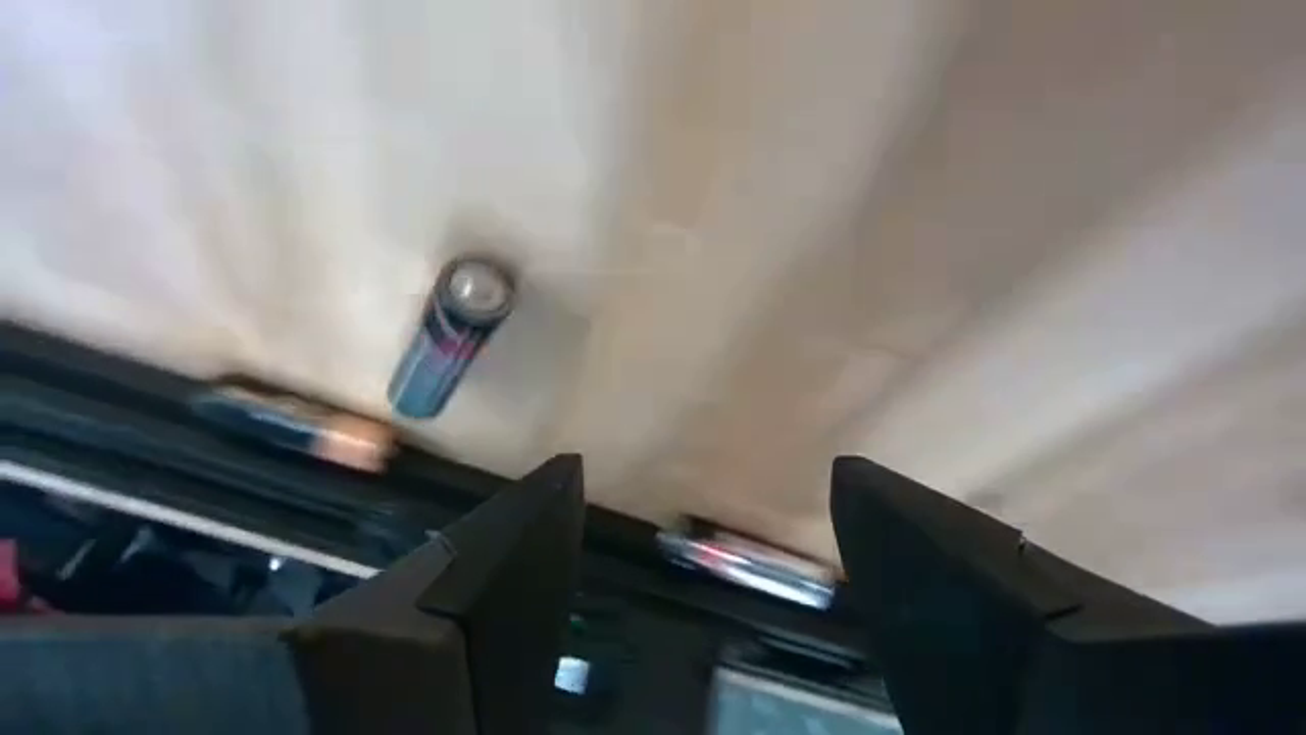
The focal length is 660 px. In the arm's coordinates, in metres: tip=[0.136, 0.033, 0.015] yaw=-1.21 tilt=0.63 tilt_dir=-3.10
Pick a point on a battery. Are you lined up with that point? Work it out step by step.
Battery: at (474, 295)
Where the gripper would land if lowered straight down: (746, 344)
Error right in the image ≈ -0.053 m
Error up in the image ≈ 0.006 m
Image right, in the arm's axes = (cos(yaw), sin(yaw)) = (cos(-1.21), sin(-1.21)) = (0.353, -0.936)
Image up, in the arm's axes = (-sin(yaw), cos(yaw)) = (0.936, 0.353)
Move = error right × image right + error up × image up = -0.053 × (0.353, -0.936) + 0.006 × (0.936, 0.353) = (-0.013, 0.052) m
Goal = tip + move = (0.136, 0.033) + (-0.013, 0.052) = (0.123, 0.085) m
Distance to move = √((-0.013)² + 0.052²) = 0.054 m
Lined up (within 0.02 m)? 0.054 ≥ 0.02, so no
